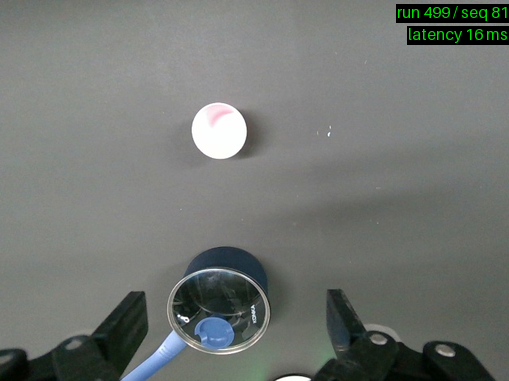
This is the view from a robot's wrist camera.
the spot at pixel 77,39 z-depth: 46.5 cm
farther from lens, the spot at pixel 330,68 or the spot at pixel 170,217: The spot at pixel 170,217
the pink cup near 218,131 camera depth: 45.7 cm
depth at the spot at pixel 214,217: 54.6 cm
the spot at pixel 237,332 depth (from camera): 52.1 cm
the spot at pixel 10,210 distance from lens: 55.2 cm
